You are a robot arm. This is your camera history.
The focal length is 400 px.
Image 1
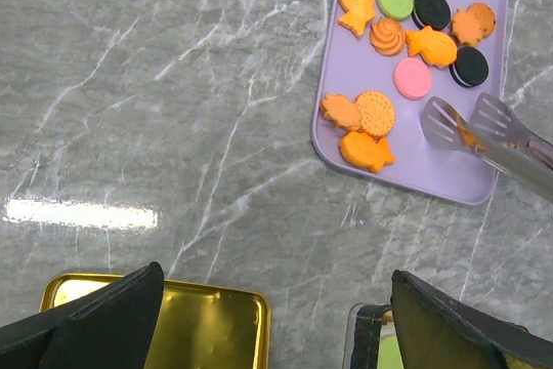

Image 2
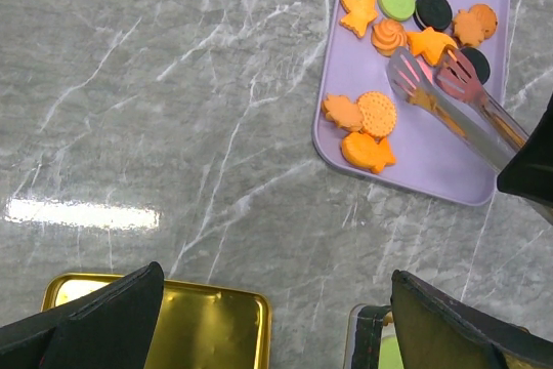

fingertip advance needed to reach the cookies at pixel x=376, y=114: 26.4 cm
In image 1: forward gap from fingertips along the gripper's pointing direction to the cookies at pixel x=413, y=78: 31.9 cm
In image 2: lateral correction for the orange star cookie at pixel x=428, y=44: Right
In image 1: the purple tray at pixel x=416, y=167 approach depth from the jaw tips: 24.2 cm
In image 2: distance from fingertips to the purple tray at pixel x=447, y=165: 35.0 cm
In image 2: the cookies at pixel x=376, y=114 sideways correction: Right by 8.9 cm
